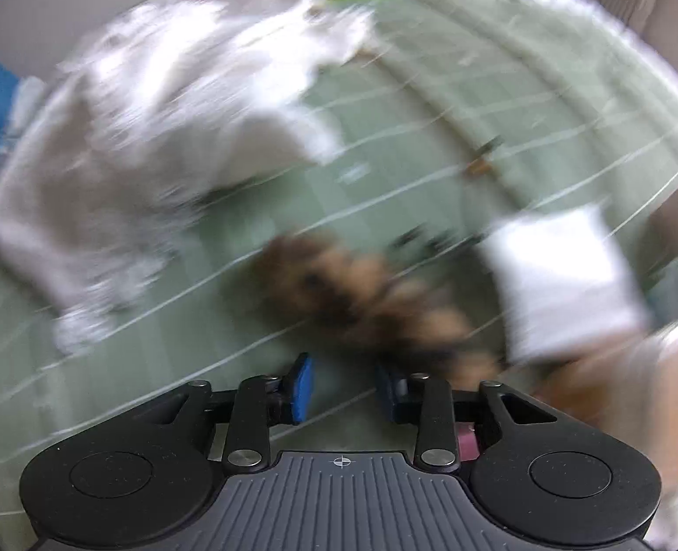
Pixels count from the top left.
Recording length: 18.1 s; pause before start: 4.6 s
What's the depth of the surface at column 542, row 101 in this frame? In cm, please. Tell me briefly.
25.3 cm or so.
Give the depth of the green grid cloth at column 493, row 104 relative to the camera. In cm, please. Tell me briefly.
Roughly 25.0 cm from the viewpoint.
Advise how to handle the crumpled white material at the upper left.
Pinch a raised fold gently and lift it slowly so that it doesn't snag or drag other items along.
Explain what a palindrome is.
A palindrome is a word or phrase that reads the same forwards and backwards, such as "level".
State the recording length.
The recording length is 18.1 s.
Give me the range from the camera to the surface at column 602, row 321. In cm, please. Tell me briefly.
The depth is 15.1 cm.
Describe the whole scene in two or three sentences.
A black and grey two-fingered gripper with blue tips reaches over a green surface marked with pale lines. A blurry, fuzzy brown object with dark patches lies just ahead of the gripper, with a crumpled white cloth to the upper left and a flat white square item to the right. The view is somewhat blurred, and other items are partly visible along the right edge.
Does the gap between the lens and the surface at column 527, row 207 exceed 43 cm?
no
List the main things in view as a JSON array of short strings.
["black and grey gripper with blue fingertips", "fuzzy brown object with dark patches", "crumpled white cloth", "flat white square item", "green surface with pale lines"]
